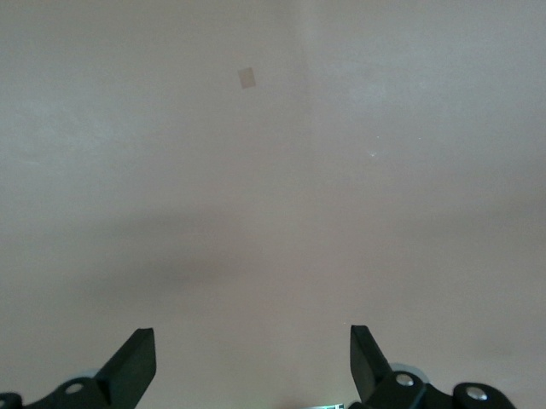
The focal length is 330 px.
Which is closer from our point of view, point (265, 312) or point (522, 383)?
point (265, 312)

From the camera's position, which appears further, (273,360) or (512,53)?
(273,360)

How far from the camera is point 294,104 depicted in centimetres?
54.5

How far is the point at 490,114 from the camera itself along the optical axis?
21.74 inches

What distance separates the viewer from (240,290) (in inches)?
24.02

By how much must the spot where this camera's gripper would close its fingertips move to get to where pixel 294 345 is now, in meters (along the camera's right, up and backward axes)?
(0.047, -0.203, -0.471)

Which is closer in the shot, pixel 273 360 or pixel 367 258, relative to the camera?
pixel 367 258

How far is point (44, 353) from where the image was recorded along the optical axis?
62.9 centimetres

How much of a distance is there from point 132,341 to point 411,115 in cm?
54.6

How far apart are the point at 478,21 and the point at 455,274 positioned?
431 millimetres

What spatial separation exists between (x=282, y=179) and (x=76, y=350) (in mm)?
514

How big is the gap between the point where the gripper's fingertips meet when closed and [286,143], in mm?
430

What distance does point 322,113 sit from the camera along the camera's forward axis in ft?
1.798

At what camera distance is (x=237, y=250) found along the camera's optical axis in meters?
0.595

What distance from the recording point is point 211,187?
0.571 metres

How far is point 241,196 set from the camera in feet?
1.886

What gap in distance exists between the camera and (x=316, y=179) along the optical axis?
0.570m

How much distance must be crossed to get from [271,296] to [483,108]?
1.611 ft

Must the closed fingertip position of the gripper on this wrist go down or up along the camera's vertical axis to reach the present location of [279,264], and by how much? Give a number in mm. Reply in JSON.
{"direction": "down", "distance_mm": 40}

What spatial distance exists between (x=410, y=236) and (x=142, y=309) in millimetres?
511

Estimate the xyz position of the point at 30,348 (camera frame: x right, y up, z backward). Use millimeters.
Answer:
(-469, -269, -626)

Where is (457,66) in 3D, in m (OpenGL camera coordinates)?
(0.298, 0.233, -0.536)

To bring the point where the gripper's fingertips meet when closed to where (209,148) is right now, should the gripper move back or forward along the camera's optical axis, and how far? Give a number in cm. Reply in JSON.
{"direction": "forward", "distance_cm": 39.3}

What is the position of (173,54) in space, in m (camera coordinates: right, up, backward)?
(-0.163, 0.246, -0.526)

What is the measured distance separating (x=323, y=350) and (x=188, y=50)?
58.8 cm
